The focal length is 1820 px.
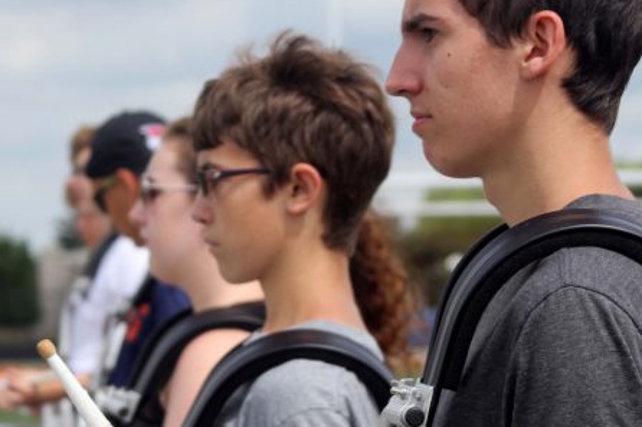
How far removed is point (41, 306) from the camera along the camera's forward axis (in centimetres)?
6176

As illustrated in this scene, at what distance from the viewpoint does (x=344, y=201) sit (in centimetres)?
306

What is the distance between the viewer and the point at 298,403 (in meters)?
2.71

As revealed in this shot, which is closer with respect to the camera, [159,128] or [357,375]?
[357,375]

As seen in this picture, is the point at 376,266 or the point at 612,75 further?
the point at 376,266

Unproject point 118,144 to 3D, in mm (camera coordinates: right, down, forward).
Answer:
(-531, -182, 4821)

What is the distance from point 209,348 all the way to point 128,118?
173 centimetres

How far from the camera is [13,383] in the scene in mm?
6021

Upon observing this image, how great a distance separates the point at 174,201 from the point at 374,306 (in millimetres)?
451

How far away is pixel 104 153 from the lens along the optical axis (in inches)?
191

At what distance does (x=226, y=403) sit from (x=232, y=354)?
81 millimetres

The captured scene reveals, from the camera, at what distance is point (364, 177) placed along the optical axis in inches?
121

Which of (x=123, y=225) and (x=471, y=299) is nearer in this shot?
(x=471, y=299)

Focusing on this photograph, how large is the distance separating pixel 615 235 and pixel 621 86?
0.74ft

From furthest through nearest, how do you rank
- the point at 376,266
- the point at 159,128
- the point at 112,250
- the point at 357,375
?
the point at 112,250 > the point at 159,128 > the point at 376,266 > the point at 357,375

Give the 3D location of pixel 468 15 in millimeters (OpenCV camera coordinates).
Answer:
(160, -215, 1969)

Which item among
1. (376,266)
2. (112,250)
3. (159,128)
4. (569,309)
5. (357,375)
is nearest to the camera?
(569,309)

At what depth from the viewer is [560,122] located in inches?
77.6

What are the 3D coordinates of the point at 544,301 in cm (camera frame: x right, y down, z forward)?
(22, 9, 181)

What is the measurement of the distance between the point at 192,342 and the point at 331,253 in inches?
17.8

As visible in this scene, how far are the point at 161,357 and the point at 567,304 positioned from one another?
1700mm

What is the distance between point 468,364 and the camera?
6.26 ft

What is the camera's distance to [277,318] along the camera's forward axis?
2982 mm
